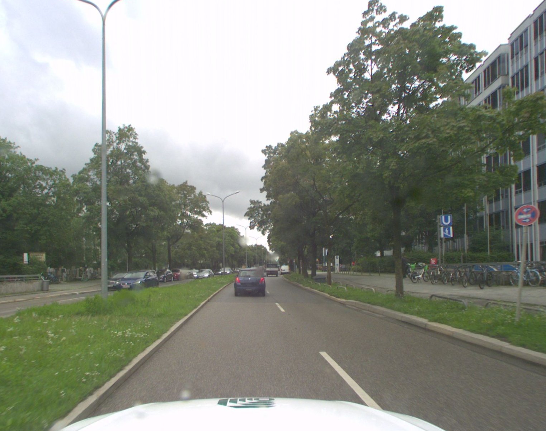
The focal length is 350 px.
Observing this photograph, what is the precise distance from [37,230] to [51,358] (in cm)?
3574

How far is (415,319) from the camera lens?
9248 mm

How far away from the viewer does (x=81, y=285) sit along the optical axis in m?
33.3

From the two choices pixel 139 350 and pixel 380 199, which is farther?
pixel 380 199

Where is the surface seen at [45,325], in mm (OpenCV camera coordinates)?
(-5199, 2431, 7198)

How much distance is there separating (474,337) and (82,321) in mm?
8571

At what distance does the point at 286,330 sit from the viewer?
27.1ft

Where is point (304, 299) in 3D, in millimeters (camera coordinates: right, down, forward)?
(1504, 4186, 17367)

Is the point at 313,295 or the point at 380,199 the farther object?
the point at 313,295

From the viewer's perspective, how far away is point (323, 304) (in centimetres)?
1469

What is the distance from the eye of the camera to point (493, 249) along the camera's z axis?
120ft

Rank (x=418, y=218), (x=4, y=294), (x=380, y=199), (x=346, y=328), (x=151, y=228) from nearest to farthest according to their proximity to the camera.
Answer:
(x=346, y=328) → (x=380, y=199) → (x=4, y=294) → (x=418, y=218) → (x=151, y=228)

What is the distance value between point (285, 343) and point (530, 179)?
36017 mm

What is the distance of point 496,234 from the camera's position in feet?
119

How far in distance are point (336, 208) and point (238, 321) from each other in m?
16.0

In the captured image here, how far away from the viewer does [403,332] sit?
318 inches

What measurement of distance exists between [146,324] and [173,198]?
121 ft

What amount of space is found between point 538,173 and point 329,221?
19788mm

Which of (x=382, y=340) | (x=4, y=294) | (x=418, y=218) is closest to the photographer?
(x=382, y=340)

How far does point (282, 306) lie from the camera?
14.1m

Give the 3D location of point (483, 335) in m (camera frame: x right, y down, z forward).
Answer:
(4.14, 2.37, 7.07)

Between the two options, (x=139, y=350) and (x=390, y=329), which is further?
(x=390, y=329)

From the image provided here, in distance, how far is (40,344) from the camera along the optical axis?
544 centimetres
